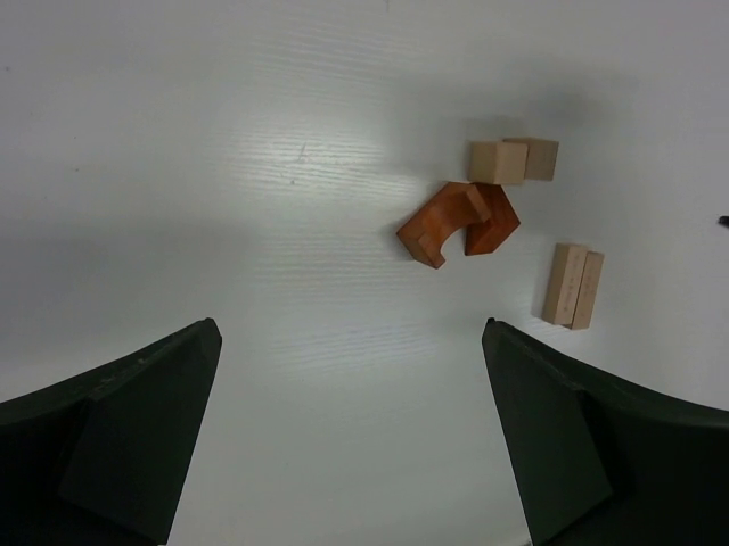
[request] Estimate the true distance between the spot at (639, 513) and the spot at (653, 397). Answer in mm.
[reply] 22 mm.
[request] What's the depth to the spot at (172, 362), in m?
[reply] 0.113 m.
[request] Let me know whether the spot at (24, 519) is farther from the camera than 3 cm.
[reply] Yes.
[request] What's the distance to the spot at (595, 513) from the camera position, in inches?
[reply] 3.0 in.
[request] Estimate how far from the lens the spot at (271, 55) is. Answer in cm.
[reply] 26.0 cm.
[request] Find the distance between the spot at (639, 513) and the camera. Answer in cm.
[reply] 6.6 cm.
